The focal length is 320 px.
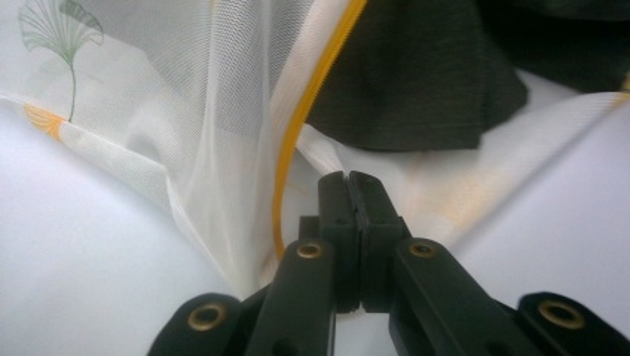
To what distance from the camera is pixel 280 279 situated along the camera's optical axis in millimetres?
64

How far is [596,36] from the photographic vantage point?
0.18m

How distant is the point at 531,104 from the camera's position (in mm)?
179

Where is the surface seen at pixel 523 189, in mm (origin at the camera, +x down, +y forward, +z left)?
(5, 158, -103)

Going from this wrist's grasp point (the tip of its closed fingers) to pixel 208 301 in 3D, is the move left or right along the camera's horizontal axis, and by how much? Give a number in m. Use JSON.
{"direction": "left", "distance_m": 0.030}

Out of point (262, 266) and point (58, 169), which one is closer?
point (262, 266)

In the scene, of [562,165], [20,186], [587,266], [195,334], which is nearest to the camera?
[195,334]

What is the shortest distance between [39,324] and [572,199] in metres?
0.26

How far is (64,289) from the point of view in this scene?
0.511ft

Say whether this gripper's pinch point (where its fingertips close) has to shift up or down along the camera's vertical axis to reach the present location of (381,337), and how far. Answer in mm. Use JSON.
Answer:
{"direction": "down", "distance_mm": 58}

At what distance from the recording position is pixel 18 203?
0.593ft

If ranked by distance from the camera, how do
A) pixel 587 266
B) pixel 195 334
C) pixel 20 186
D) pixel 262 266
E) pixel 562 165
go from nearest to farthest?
1. pixel 195 334
2. pixel 262 266
3. pixel 587 266
4. pixel 562 165
5. pixel 20 186

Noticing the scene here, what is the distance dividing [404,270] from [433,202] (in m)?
0.10

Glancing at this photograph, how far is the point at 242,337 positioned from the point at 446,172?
13.7cm

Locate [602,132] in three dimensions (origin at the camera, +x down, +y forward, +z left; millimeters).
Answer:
(-24, 168, -151)

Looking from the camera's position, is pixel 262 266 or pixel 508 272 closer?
pixel 262 266

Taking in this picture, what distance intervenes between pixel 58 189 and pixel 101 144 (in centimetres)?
3.5

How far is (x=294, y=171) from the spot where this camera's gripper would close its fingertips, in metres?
0.06

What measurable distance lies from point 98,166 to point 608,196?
10.59 inches

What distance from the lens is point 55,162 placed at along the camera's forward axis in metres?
0.19

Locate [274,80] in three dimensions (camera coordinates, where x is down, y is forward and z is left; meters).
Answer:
(-0.027, 0.090, 0.011)

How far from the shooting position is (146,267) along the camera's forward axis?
0.515ft

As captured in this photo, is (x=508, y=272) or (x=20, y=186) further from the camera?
(x=20, y=186)

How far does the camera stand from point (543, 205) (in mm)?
153

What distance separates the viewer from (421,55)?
14.7 centimetres

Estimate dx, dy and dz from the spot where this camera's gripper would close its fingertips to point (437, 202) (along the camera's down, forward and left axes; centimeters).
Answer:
(0.4, 4.3, -5.0)

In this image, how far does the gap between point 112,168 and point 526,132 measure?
0.23m
